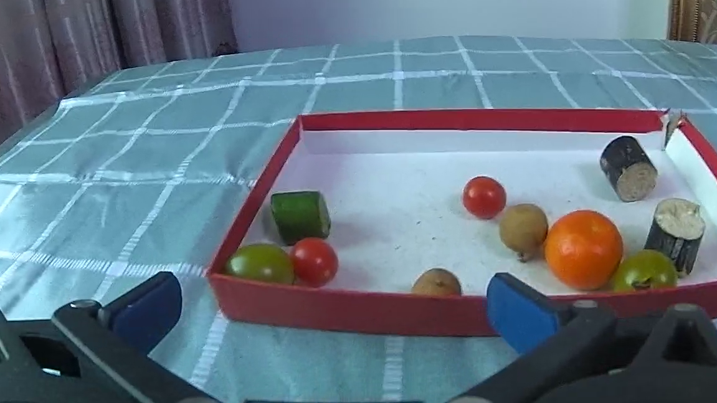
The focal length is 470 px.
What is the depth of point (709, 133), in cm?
33.6
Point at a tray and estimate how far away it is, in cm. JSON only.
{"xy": [390, 175], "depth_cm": 33.4}
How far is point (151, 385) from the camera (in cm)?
6.5
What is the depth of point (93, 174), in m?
0.391
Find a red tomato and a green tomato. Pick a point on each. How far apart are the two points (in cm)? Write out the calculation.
Red tomato: at (314, 259), depth: about 23.4 cm
Green tomato: at (255, 262), depth: about 22.0 cm
Gap across the image: about 2.8 cm
Depth gap = 23.4 - 22.0 = 1.4 cm
Total distance = sqrt(gap across the image^2 + depth gap^2) = sqrt(2.8^2 + 1.4^2) = 3.1 cm
